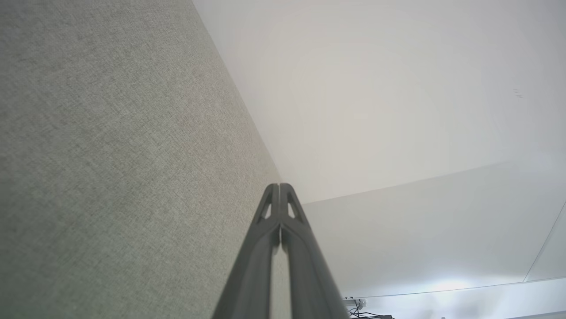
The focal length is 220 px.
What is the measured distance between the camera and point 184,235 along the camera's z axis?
0.179 m

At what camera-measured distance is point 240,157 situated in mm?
302

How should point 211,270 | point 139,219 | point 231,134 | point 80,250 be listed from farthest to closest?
1. point 231,134
2. point 211,270
3. point 139,219
4. point 80,250

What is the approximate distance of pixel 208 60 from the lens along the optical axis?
304 millimetres

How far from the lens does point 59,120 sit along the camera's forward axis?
0.118 m

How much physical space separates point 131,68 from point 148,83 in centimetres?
1.6

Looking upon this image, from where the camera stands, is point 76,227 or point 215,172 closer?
point 76,227

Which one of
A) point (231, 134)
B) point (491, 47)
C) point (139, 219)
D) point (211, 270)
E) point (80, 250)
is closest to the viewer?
point (80, 250)

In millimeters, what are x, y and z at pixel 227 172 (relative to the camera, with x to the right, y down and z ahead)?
(-64, 25, 260)

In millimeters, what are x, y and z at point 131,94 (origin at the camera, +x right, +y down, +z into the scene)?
(-117, -44, 167)

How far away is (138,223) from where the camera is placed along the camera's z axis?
147 millimetres

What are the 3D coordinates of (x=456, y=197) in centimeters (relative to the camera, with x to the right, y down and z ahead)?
(54.5, 14.5, 65.6)

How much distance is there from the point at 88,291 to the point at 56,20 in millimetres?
165

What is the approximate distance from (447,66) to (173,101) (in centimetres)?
55.6

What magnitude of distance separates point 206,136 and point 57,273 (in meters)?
0.162

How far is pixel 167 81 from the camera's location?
0.683 feet

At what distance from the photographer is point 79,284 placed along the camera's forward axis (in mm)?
110

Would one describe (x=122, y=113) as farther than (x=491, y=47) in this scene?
No

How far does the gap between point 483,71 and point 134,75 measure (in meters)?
0.650

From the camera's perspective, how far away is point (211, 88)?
0.283 m

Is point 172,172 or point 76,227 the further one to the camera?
point 172,172

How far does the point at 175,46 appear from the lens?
238 mm
